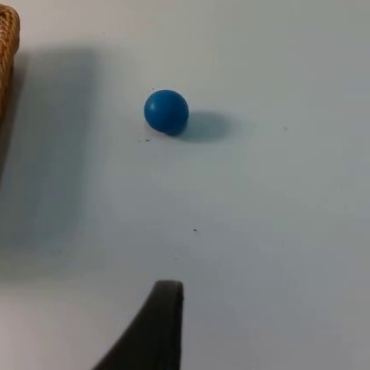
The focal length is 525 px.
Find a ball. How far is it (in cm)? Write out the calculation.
Location: (167, 113)
Opposite edges: (144, 104), (188, 118)
Span in pixels = sqrt((188 - 144)**2 + (118 - 104)**2) = 46 px
Physical span ~ 4.4 cm
Depth = focal length * physical span / span in pixels = 525 * 4.4 / 46 = 50.2 cm
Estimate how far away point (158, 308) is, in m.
0.100
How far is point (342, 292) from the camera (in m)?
0.402
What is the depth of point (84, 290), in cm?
42.4
